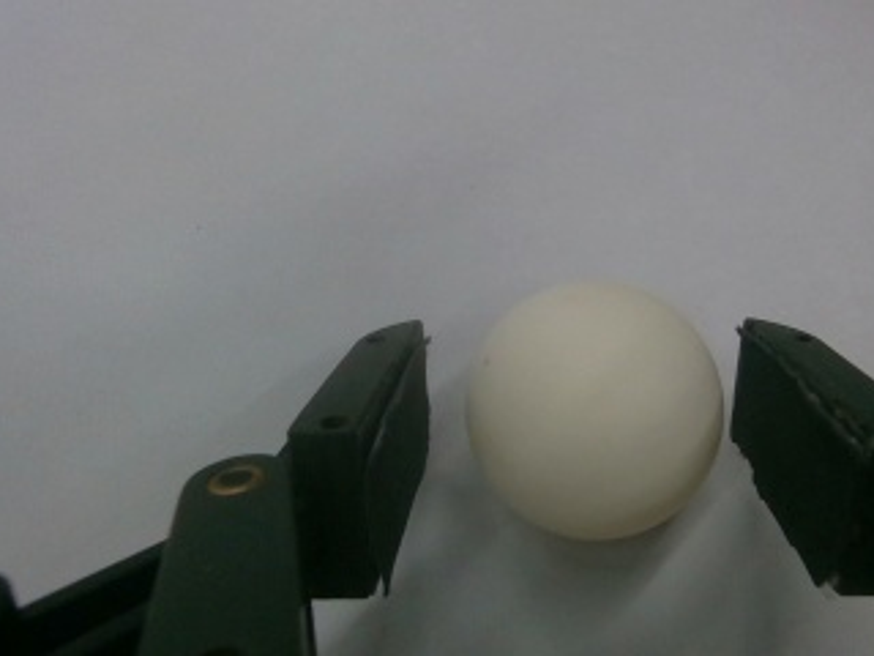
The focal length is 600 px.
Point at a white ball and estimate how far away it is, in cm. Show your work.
Pixel: (594, 389)
Endpoints: (468, 412), (722, 412)
Span in the image = 722 - 468 = 254 px
Actual span ≈ 3.4 cm
Depth = focal length · actual span / span in the image = 600 · 3.4 / 254 = 8.0 cm
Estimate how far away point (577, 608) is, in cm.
9.8
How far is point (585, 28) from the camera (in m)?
0.178
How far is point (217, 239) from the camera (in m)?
0.130
